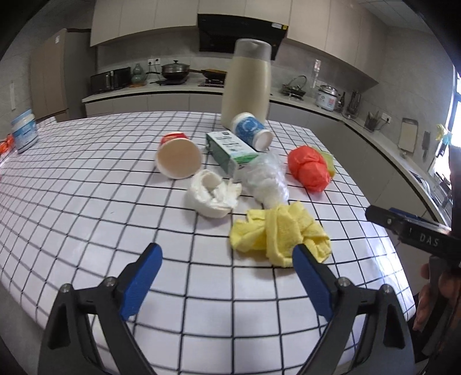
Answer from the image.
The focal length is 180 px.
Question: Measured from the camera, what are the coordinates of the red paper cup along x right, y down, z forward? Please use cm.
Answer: (-7.2, -6.3, 25.9)

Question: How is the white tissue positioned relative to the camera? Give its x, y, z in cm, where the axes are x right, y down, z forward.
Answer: (-2.9, -0.9, 21.9)

